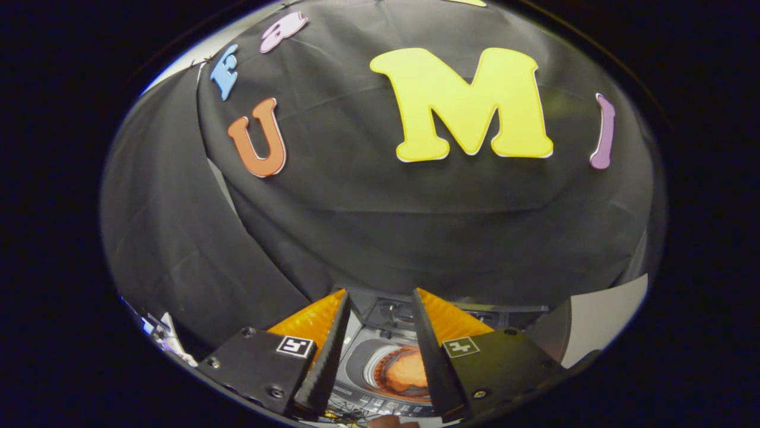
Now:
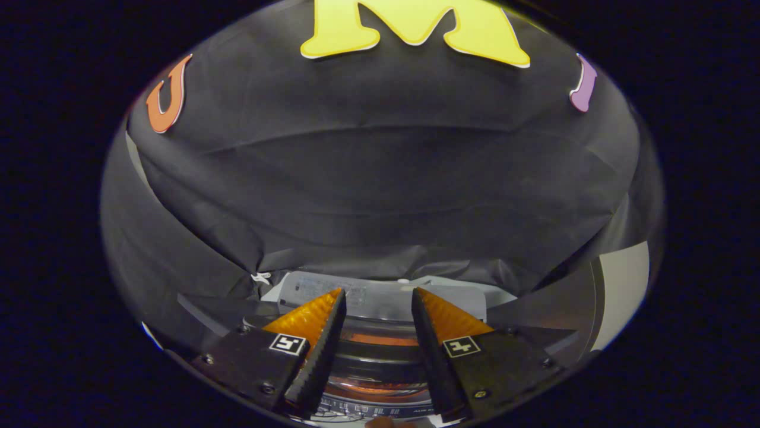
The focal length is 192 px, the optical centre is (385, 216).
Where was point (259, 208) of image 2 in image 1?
[342, 256]
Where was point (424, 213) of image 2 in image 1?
[475, 271]
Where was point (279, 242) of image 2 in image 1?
[347, 283]
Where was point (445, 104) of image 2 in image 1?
[492, 196]
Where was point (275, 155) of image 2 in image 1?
[368, 223]
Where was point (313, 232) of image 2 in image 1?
[383, 280]
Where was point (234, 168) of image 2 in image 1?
[328, 224]
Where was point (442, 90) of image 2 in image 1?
[490, 186]
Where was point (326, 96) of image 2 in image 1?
[412, 189]
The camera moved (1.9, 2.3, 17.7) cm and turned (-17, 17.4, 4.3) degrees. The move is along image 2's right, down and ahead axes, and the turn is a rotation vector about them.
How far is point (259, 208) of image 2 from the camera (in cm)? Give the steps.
Match in image 1: (342, 256)
Lens distortion: too large to triangulate
Depth ≈ 54.9 cm
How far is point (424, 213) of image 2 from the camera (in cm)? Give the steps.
Match in image 1: (475, 271)
Lens distortion: too large to triangulate
Depth ≈ 58.5 cm
